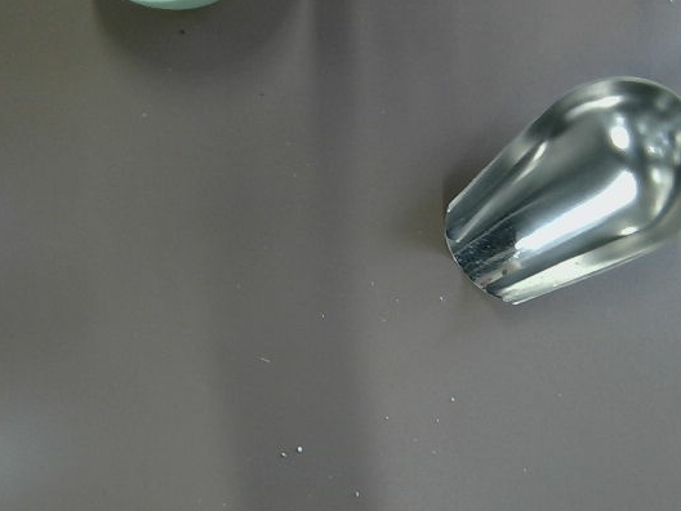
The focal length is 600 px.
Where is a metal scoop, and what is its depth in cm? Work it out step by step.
Location: (608, 174)
Edges: (585, 85), (649, 250)
Apparent size = √((649 - 585)² + (250 - 85)²) = 177 px
Real size ≈ 9.8 cm
Distance = focal length × real size / apparent size = 600 × 9.8 / 177 = 33.2 cm
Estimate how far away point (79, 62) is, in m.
0.39
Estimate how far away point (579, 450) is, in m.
0.36
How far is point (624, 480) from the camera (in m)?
0.36
